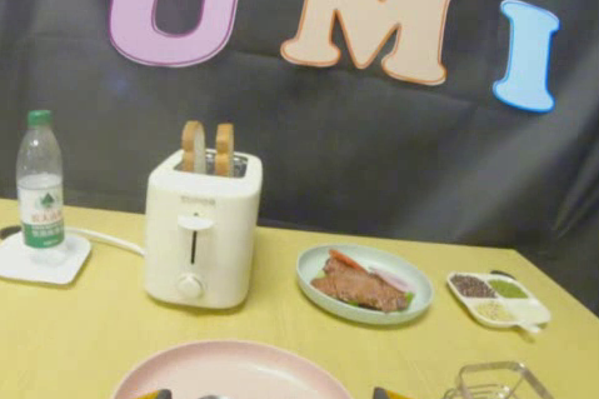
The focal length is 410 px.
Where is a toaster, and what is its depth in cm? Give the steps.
Location: (203, 205)
Edge pixels: (146, 221), (254, 233)
Span in the image = sqrt((254 - 146)**2 + (233 - 221)**2) = 109 px
True span ~ 11.6 cm
Distance = focal length * true span / span in the image = 410 * 11.6 / 109 = 43.6 cm
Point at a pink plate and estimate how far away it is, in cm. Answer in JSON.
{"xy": [246, 372], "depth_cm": 36.4}
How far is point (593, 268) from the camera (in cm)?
92.7
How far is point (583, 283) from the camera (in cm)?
94.5
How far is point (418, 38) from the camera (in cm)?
75.5
